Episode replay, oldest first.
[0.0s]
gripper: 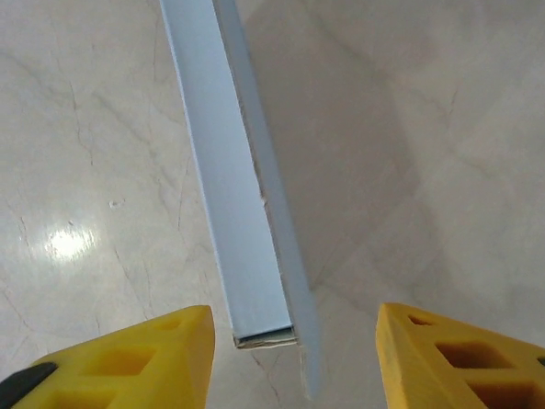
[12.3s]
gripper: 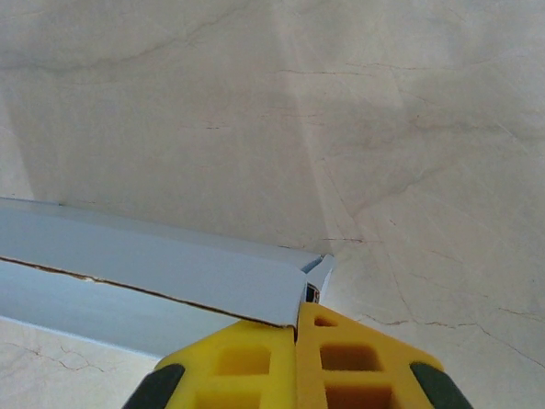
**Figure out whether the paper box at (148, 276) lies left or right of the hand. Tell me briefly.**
Left, that's it.

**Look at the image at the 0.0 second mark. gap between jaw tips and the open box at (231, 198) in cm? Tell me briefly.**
Looks like 6cm.

